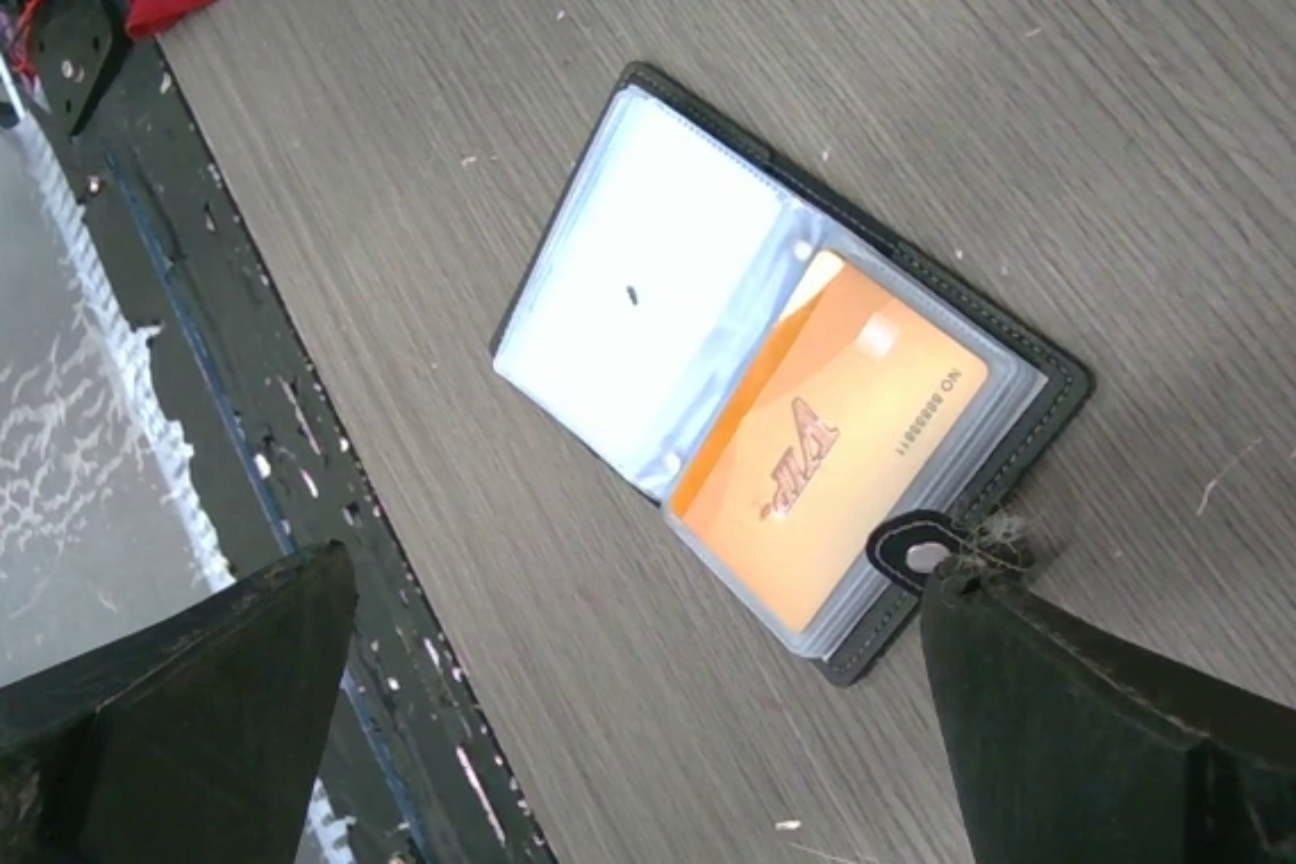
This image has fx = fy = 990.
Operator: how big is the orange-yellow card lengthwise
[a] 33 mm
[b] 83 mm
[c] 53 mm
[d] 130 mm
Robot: b
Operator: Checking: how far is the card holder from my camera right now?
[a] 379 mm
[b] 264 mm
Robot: b
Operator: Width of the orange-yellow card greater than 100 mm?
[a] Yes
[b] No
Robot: b
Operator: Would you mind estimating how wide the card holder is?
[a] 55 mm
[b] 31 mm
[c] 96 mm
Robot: c
